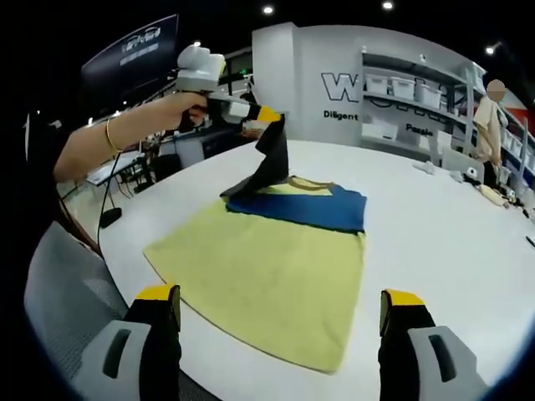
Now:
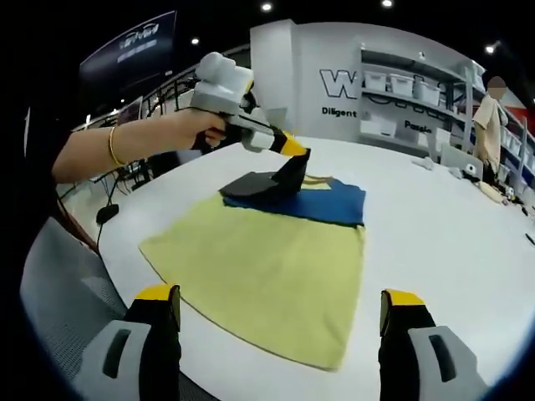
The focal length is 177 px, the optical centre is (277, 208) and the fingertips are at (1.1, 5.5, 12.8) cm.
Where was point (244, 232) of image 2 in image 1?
[246, 238]
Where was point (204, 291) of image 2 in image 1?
[206, 295]
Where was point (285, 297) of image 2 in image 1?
[285, 302]
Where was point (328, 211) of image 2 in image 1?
[329, 218]
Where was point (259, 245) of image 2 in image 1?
[261, 251]
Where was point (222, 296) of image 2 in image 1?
[224, 300]
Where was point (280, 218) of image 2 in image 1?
[282, 224]
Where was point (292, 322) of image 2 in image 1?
[292, 325]
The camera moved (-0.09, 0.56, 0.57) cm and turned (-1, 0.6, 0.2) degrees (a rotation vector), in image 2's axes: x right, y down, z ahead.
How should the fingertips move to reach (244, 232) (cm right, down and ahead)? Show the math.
Match in image 1: (246, 238)
Lens distortion: small
Corrected for the turn = (246, 238) rotated by (1, -0.6, -0.2) degrees = (244, 235)
Disparity in y = 235 − 232 = 3 px, too small to triangulate
Estimated depth ≈ 29.9 cm
Right of the camera = (x − centre x) × depth ÷ focal length = (244 − 277) × 29.9 ÷ 177 = -5.6 cm
Down from the camera = (y − centre y) × depth ÷ focal length = (232 − 208) × 29.9 ÷ 177 = 4.1 cm
From the fingertips = (right, down, depth) − fingertips = (-5.6, 4.1, 29.9) − (1.1, 5.5, 12.8) = (-6.7, -1.4, 17.1) cm
If I closed now, would that point be between the fingertips? no
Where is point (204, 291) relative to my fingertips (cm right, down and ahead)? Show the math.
Match in image 1: (206, 295)
Lens distortion: too large to triangulate
Estimated depth ≈ 19.9 cm
Right of the camera ≈ -9.5 cm
Down from the camera ≈ 10.7 cm
From the fingertips = (right, down, depth) − fingertips = (-9.5, 10.7, 19.9) − (1.1, 5.5, 12.8) = (-10.6, 5.2, 7.1) cm
If I closed now, would that point be between the fingertips? no
